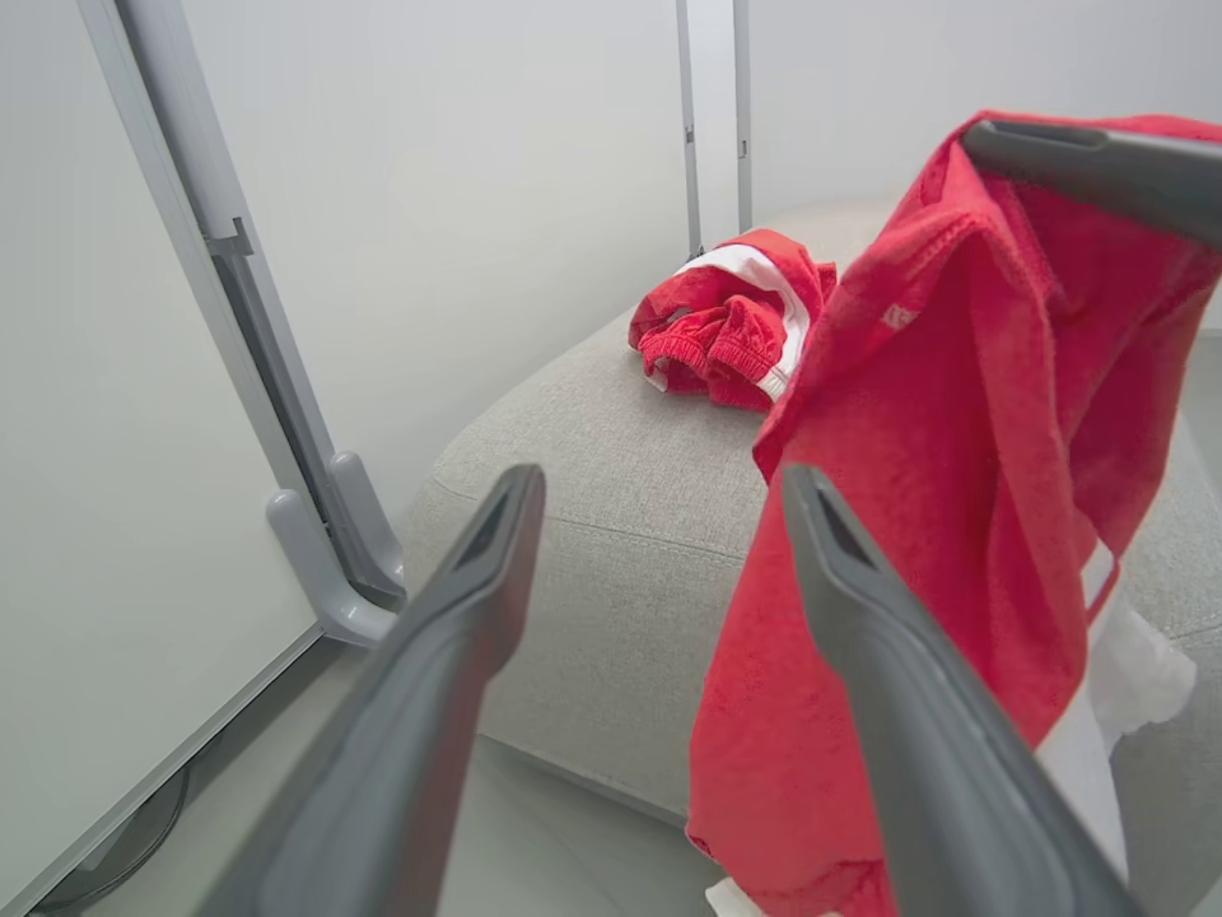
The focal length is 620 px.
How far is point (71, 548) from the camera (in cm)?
47.1
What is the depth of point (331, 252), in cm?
65.2
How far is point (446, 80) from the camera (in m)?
0.76
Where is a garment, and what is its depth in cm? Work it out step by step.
Position in the image: (723, 320)
Opposite edges: (690, 393), (767, 230)
Span in pixels = sqrt((767 - 690)**2 + (393 - 230)**2) = 180 px
Physical span ~ 12.5 cm
Depth = focal length * physical span / span in pixels = 620 * 12.5 / 180 = 43.1 cm
